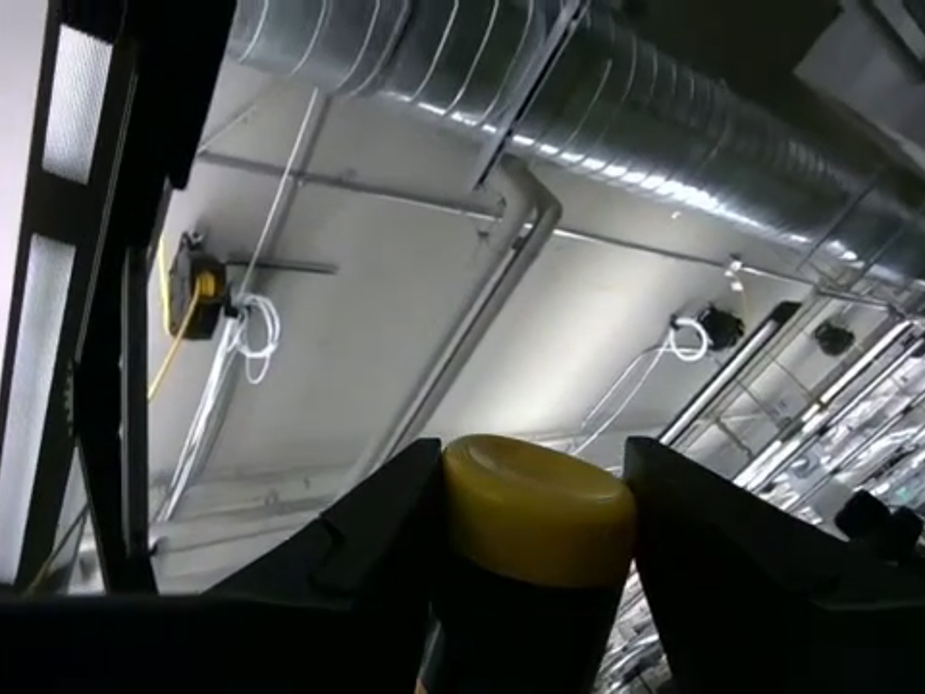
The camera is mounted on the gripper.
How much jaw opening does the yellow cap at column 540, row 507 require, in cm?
2.8 cm
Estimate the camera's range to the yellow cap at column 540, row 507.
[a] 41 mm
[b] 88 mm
[b]
